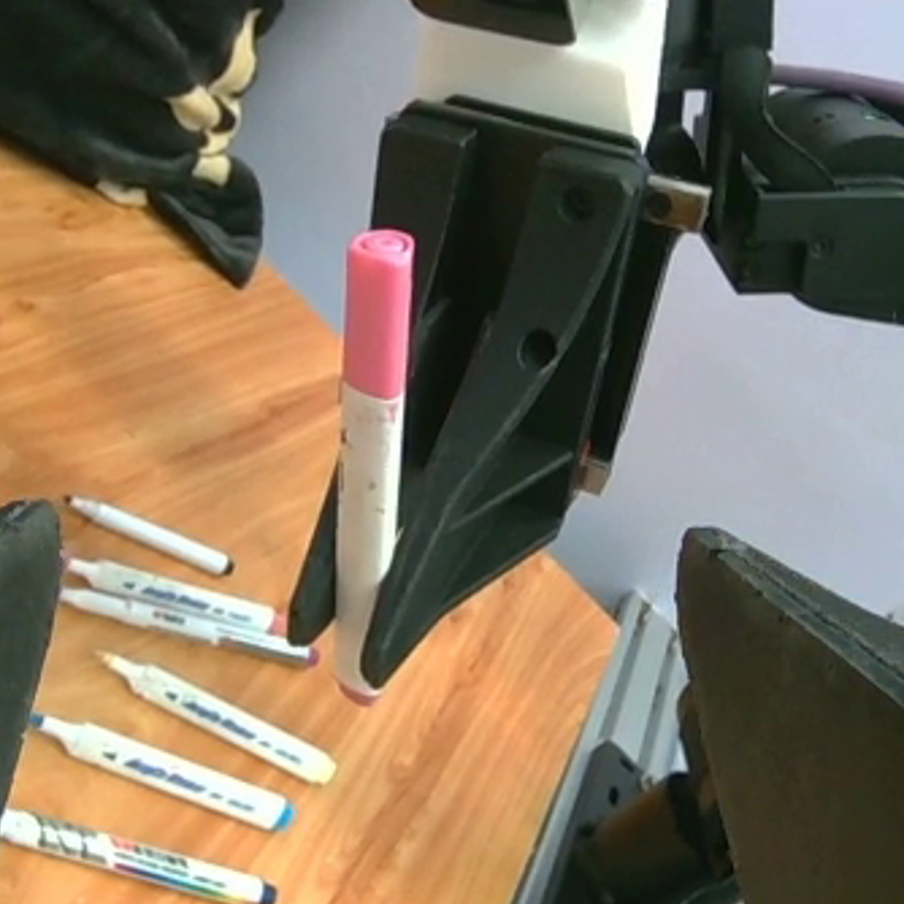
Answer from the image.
What width must the gripper clear to close on the pink cap at (380, 261) (mm)? A rough figure will do. Just the number. 12
In the actual world, the pink cap at (380, 261) is how far from the white marker at (179, 696) (mm)? A rough figure will do. Just the number. 276
Give me a length estimate for the pink cap at (380, 261). Give it in mm. A rough figure will do. Just the number. 31
hey which is further back, the pink cap at (380, 261) or the white marker at (179, 696) white marker
